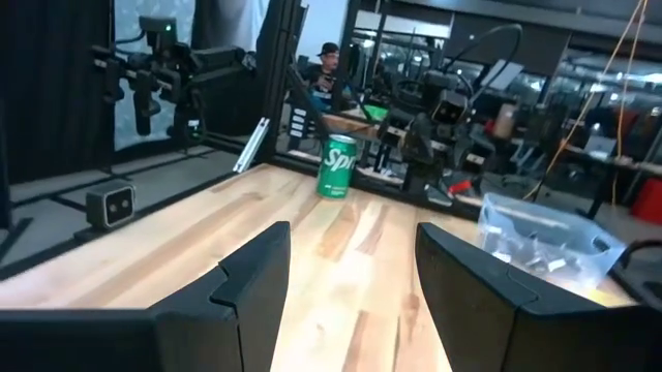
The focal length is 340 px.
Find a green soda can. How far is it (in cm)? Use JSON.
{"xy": [338, 156], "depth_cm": 63.4}
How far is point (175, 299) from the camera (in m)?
0.061
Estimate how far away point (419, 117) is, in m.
0.572
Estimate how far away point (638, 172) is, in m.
3.805
